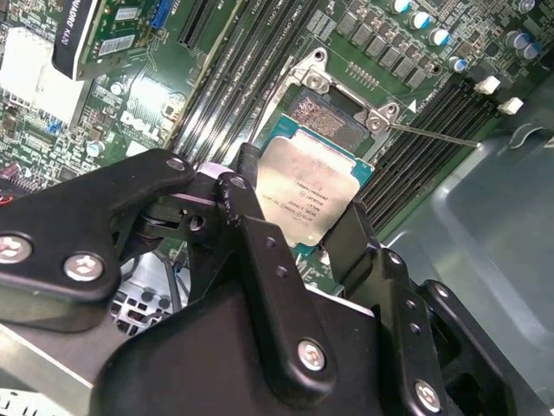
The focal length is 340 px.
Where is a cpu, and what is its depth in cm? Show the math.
Pixel: (312, 191)
Opposite edges: (258, 162), (343, 212)
Apparent span = √((343 − 258)² + (212 − 162)²) = 99 px
Real span ≈ 4.2 cm
Depth = focal length × real span / apparent span = 340 × 4.2 / 99 = 14.4 cm
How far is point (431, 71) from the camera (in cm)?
20.2
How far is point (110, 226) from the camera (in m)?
0.073
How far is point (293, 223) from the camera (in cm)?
14.9
